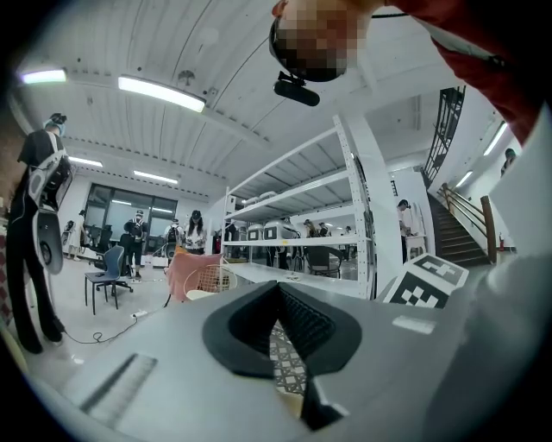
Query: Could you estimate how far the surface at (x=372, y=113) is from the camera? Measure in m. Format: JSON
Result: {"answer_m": 1.11}
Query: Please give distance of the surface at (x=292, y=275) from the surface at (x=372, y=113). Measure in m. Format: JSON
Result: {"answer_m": 2.16}
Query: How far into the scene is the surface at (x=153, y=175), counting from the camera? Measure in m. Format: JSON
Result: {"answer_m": 2.48}
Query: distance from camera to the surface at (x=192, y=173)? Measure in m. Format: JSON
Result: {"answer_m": 2.98}
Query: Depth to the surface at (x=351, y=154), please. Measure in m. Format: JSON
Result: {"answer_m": 0.73}
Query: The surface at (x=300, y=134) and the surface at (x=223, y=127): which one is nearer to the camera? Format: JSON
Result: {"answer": "surface at (x=223, y=127)"}
